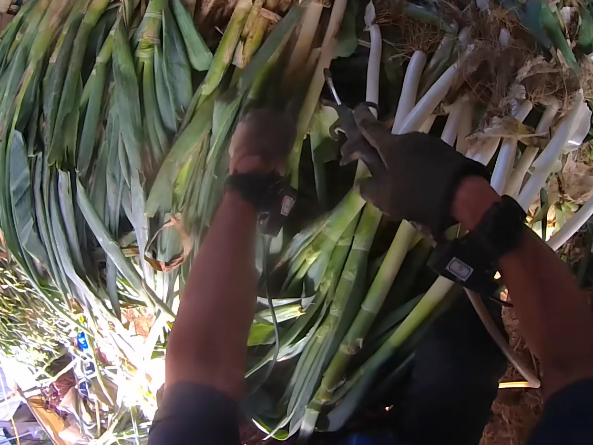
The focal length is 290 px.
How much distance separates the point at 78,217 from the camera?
379 millimetres

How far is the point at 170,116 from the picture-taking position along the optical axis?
406mm

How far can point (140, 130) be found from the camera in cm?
36.8

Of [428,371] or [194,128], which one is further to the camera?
[194,128]

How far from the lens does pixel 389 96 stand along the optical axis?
0.437 metres

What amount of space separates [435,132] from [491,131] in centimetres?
9.3

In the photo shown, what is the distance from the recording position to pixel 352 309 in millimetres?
368

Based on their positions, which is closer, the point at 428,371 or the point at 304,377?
the point at 428,371

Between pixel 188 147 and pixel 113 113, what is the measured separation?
0.437ft

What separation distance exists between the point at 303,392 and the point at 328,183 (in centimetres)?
31.9

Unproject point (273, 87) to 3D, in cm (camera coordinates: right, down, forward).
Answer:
(-3.6, -21.4, 42.7)

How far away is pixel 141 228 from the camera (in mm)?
437

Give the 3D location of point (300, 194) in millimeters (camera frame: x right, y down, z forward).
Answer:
(6, -44, 462)

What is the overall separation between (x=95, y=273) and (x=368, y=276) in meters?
0.477

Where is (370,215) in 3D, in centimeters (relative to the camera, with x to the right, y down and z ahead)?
(9.7, -0.9, 37.7)

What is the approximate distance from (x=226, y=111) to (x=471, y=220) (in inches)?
13.32

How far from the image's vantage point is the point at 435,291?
12.52 inches

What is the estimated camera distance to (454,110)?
33.8 cm

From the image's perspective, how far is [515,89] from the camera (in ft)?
0.914

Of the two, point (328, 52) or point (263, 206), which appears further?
point (328, 52)

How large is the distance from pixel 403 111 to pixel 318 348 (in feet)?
1.146
